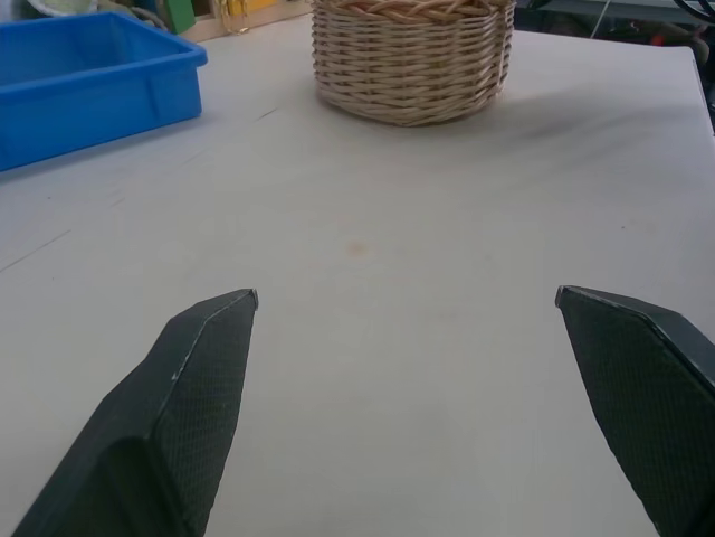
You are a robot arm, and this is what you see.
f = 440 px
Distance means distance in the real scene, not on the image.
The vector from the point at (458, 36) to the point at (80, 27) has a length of 448 mm.
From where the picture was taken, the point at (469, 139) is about 389 mm away.
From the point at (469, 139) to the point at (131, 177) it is 281 mm.
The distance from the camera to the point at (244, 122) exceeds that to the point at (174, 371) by 347 mm.
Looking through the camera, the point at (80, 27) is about 517 mm away.
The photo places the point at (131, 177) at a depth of 334 mm.
